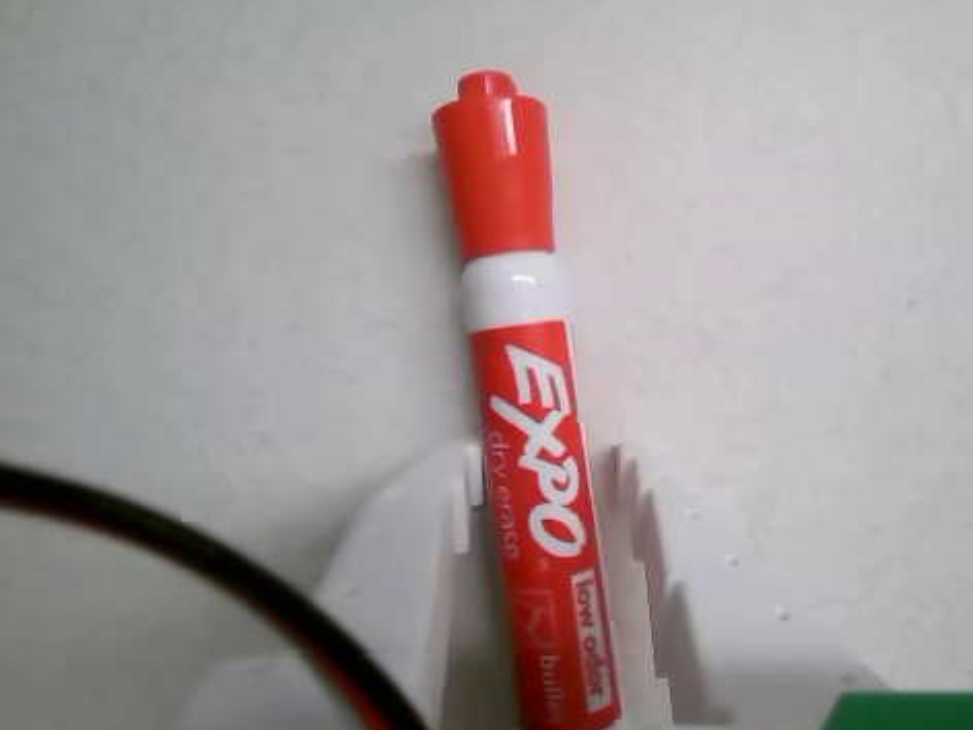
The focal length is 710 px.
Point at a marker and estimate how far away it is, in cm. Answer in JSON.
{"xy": [491, 135], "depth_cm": 11.9}
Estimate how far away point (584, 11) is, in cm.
12.9
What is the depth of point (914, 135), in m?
0.13
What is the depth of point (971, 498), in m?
0.13
